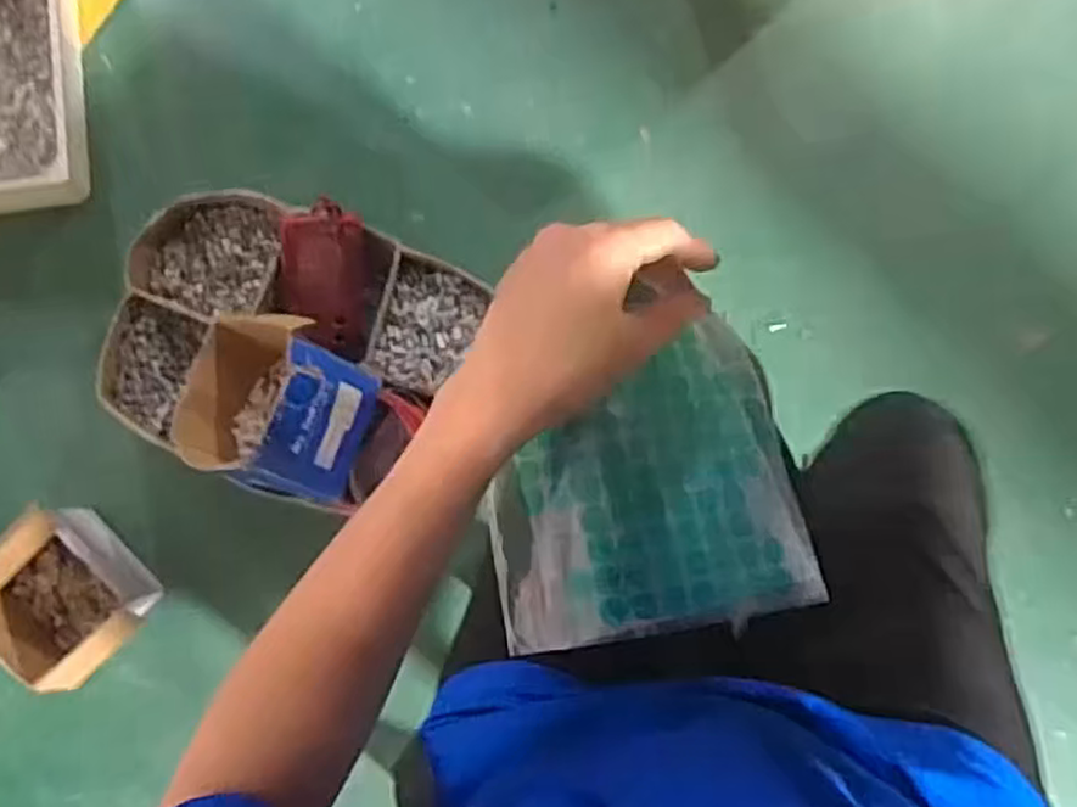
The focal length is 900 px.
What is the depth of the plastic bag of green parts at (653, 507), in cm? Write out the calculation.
Edges: (486, 525), (787, 448)
Real size ≈ 13.7 cm
Size in pixels = √((787 - 486)² + (525 - 448)²) = 311 px
Depth = focal length · real size / size in pixels = 900 · 13.7 / 311 = 39.6 cm
